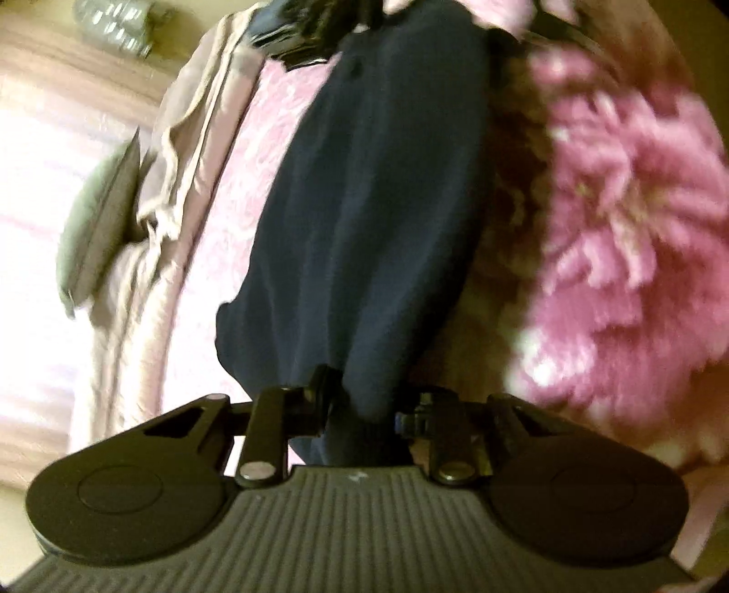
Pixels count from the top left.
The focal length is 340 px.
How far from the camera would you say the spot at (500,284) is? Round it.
0.19 m from the camera.
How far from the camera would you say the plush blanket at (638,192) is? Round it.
0.13 m from the camera.
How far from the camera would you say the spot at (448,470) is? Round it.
0.06 m from the camera.
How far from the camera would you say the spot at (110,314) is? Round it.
0.52 m from the camera.
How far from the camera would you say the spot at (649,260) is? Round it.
0.13 m from the camera.
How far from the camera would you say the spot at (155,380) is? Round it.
0.53 m from the camera.
